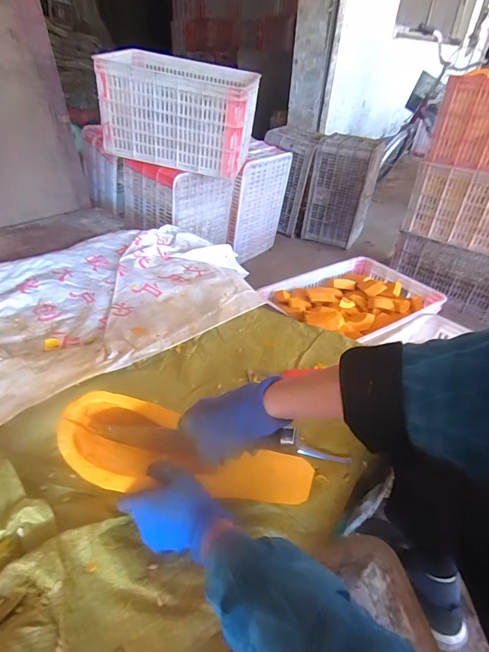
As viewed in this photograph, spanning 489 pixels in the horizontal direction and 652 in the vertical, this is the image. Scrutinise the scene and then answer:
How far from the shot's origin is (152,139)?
1330mm

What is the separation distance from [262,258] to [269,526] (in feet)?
5.880

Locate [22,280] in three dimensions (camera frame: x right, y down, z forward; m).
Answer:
(-0.580, -0.119, 0.941)

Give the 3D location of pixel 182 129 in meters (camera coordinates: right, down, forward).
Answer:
(-0.220, -0.697, 1.292)

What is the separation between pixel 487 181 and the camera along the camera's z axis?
1398mm

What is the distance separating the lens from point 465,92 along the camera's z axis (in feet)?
4.384

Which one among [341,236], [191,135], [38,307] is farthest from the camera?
[341,236]

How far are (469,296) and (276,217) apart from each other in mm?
1029

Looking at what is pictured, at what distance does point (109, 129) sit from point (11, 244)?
56.8 centimetres

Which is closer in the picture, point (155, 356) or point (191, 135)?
point (155, 356)

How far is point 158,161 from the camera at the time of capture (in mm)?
1380

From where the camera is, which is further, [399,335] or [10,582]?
[399,335]

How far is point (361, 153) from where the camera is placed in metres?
1.886

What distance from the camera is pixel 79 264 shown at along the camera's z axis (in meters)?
1.019

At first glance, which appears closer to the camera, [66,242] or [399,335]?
[399,335]

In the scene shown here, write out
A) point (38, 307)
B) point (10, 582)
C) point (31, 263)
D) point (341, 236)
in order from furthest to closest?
point (341, 236), point (31, 263), point (38, 307), point (10, 582)

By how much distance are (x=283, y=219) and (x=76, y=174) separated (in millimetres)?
1181

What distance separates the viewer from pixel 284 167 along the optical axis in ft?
5.841

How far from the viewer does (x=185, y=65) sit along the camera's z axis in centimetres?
144.0

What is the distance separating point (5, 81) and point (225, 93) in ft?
2.318

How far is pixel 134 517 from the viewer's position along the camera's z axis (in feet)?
1.559

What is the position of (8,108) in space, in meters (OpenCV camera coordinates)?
(-0.777, -0.717, 1.194)

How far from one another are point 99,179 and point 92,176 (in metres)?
0.053
